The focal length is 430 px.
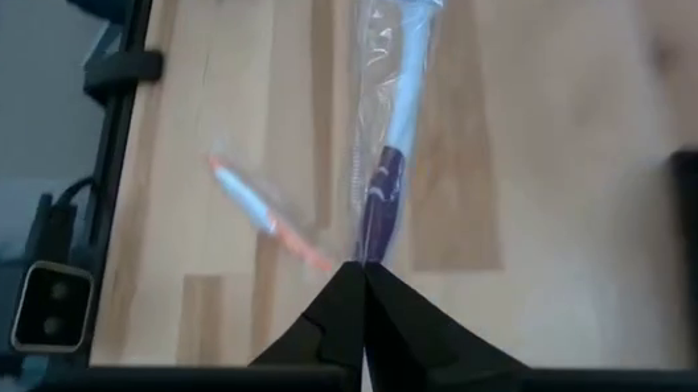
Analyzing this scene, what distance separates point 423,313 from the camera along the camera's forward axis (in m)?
0.076

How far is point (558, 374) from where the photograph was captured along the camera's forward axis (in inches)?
1.43

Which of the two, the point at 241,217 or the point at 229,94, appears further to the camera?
the point at 229,94

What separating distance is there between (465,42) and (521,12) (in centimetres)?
3.9

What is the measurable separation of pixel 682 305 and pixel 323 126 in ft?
0.670

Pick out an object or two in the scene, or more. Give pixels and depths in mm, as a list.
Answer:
- purple wrapped toothbrush (390, 165): 117 mm

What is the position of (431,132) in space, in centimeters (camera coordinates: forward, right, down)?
(25.5, 4.8, -3.7)

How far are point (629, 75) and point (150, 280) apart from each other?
30.0 cm

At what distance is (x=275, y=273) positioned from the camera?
24.0 centimetres

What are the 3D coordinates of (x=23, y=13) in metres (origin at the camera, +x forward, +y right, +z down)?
(1.527, -1.213, -0.680)

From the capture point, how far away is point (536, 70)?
25.9 cm

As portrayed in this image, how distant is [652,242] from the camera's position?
8.61 inches

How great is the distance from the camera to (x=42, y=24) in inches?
58.68

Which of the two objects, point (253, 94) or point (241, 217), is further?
point (253, 94)

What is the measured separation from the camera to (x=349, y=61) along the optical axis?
0.280 metres

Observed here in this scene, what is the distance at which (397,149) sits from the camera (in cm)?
11.9

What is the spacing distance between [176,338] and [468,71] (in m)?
0.232

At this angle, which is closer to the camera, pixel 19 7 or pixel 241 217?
pixel 241 217
